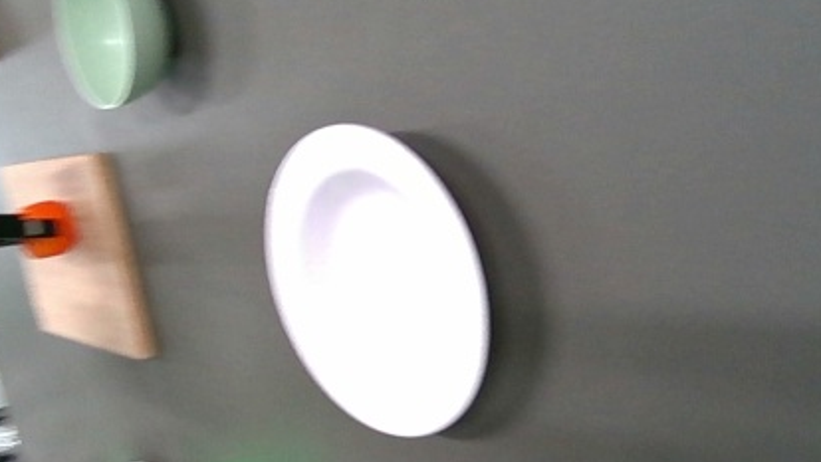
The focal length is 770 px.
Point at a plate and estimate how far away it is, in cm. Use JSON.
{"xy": [373, 268], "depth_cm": 55.2}
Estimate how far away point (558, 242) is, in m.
0.443
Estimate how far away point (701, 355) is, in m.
0.398
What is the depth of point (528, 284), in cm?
46.8
